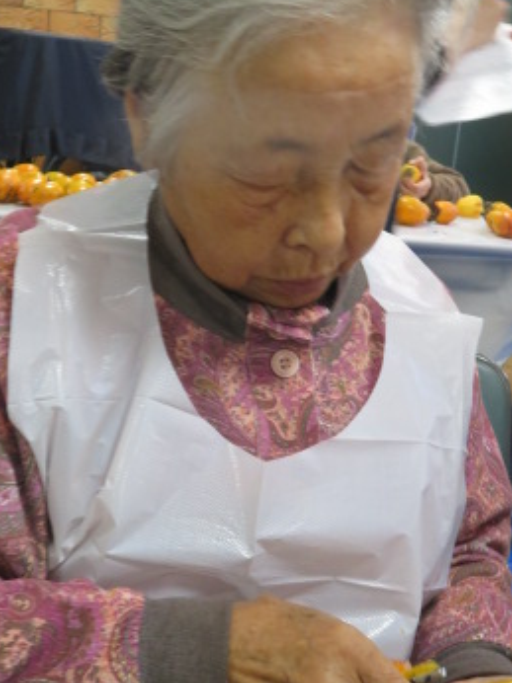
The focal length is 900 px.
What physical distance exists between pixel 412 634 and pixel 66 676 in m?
0.43

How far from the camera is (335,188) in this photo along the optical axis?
820 millimetres

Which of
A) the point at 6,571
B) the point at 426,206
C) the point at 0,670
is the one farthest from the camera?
the point at 426,206

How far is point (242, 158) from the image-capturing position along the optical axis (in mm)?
802

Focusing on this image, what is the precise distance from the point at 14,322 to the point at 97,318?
92 millimetres

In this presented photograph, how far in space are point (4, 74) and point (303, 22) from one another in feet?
15.6

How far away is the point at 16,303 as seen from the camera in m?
0.94

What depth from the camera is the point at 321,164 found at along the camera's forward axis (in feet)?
2.62

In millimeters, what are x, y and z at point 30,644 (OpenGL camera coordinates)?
(-194, -262, -767)

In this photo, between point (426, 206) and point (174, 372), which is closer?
point (174, 372)

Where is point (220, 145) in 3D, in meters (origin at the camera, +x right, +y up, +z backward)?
(-0.03, 0.17, -0.81)

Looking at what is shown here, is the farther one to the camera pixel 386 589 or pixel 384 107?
pixel 386 589

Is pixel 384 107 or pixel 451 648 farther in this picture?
pixel 451 648

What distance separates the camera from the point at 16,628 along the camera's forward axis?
0.77m

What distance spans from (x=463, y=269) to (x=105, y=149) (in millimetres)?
2999

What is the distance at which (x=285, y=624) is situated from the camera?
781mm

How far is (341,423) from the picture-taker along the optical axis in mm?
997

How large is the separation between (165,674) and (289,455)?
0.92 ft

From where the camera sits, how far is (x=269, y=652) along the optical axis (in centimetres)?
77

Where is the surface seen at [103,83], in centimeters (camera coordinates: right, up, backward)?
(-15, 26, -94)

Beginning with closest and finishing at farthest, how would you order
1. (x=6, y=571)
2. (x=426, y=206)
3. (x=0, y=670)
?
(x=0, y=670) → (x=6, y=571) → (x=426, y=206)

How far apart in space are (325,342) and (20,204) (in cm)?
211

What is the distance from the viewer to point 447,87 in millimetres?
991
